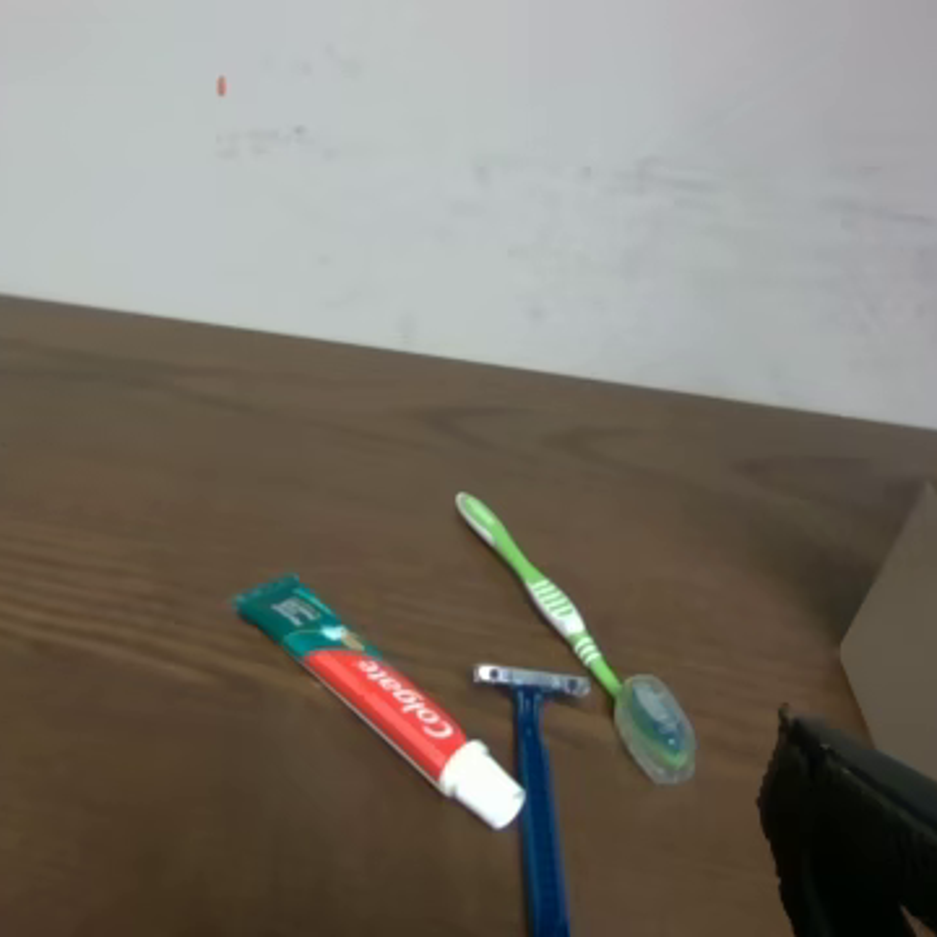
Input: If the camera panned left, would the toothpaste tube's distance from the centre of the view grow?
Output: no
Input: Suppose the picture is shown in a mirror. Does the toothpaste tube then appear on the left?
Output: no
